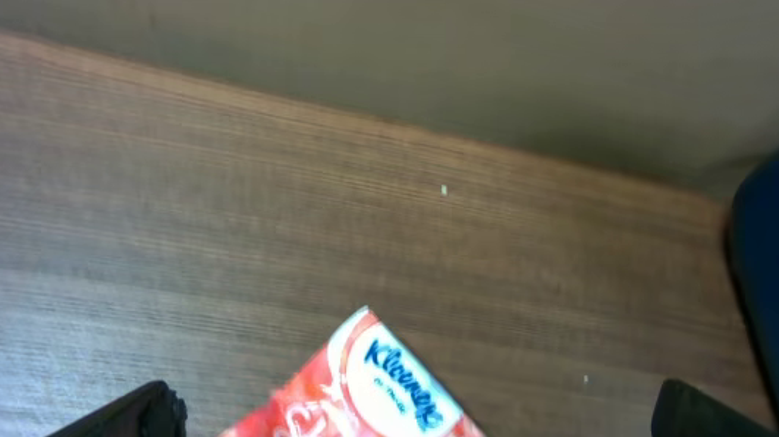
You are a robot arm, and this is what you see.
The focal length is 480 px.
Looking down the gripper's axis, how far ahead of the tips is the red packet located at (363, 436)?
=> 0.9 in or so.
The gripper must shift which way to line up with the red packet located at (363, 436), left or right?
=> I'm going with left.
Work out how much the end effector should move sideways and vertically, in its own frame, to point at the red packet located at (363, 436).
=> Go 0.5 in left and 1.3 in down.
